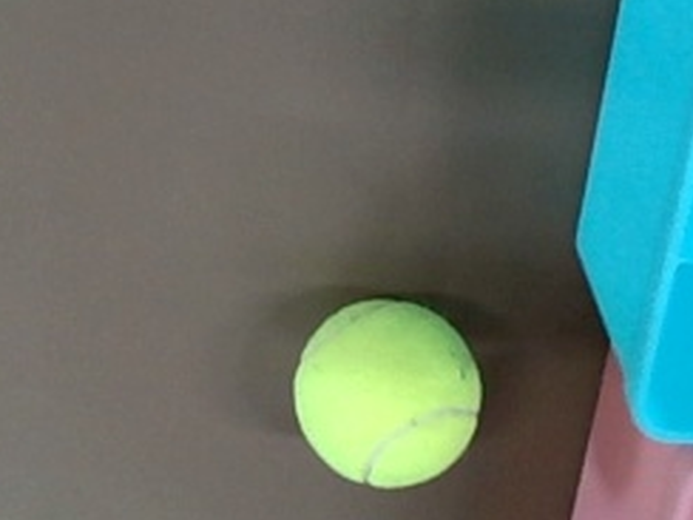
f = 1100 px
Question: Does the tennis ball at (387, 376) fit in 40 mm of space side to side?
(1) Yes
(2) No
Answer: 2

